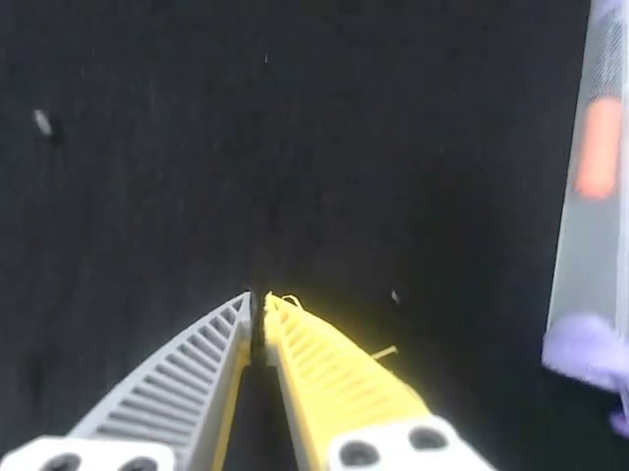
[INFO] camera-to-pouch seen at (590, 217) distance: 0.170 meters
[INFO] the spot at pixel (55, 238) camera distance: 0.148 meters
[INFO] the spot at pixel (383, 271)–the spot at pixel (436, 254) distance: 0.021 meters
